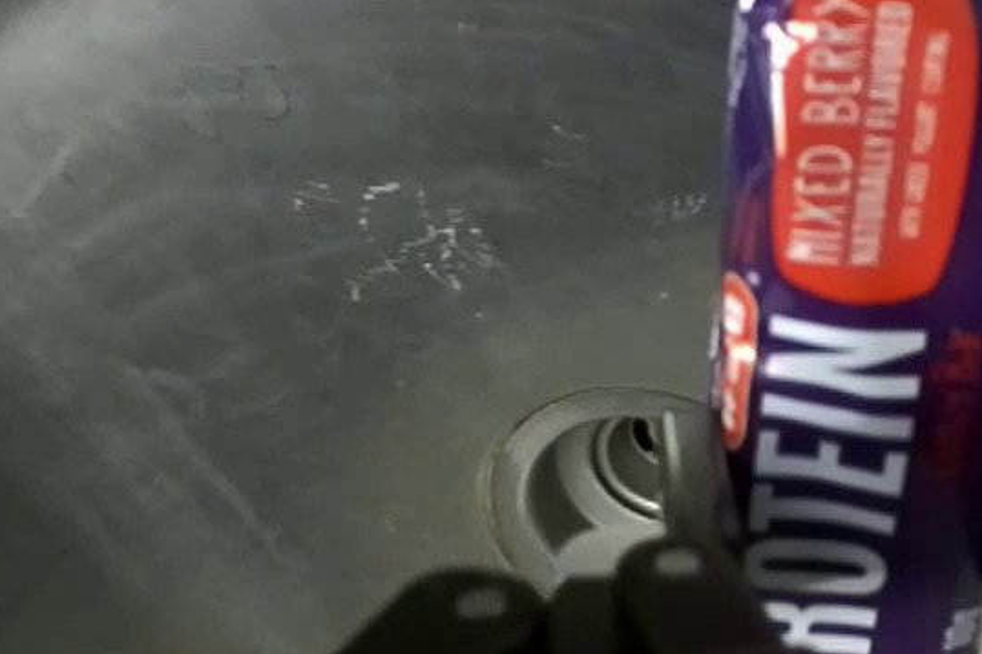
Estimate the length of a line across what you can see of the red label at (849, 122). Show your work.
Actual size ≈ 1.8 cm
Endpoints: (777, 122), (974, 124)
Size in pixels = √((974 - 777)² + (124 - 122)²) = 197 px
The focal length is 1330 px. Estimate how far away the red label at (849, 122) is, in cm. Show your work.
Distance = focal length · actual size / size in pixels = 1330 · 1.8 / 197 = 12.2 cm
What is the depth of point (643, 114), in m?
0.361
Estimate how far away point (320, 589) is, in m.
0.498
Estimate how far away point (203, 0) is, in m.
0.366
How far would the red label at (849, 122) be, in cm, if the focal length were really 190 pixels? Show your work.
Distance = focal length · actual size / size in pixels = 190 · 1.8 / 197 = 1.7 cm
